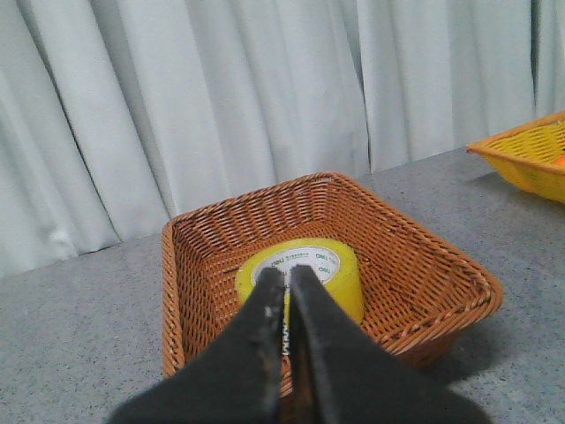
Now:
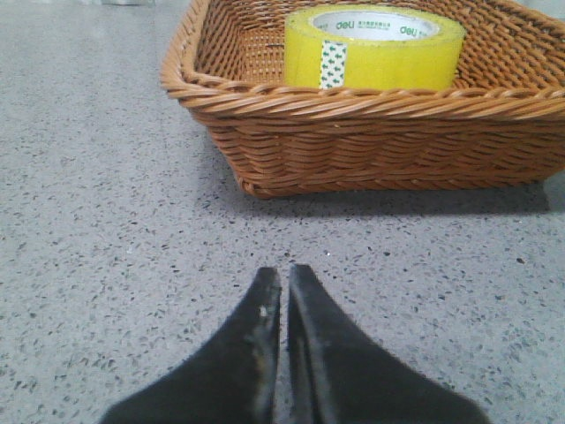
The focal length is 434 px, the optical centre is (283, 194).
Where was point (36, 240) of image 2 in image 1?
out of view
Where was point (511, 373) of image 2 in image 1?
out of view
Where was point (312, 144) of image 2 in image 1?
hidden
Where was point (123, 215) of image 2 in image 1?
out of view
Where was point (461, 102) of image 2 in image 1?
hidden
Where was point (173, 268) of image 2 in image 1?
out of view
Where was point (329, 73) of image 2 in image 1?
hidden
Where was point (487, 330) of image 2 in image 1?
out of view
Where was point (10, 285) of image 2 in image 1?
out of view
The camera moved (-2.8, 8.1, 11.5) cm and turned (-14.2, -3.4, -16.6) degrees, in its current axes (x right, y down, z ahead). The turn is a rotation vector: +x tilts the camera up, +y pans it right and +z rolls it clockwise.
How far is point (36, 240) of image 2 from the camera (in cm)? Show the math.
Match in image 1: out of view, so can't triangulate
Depth by eye ≈ 19.6 cm
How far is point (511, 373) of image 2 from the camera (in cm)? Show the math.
Match in image 1: out of view, so can't triangulate
Depth by eye ≈ 15.1 cm
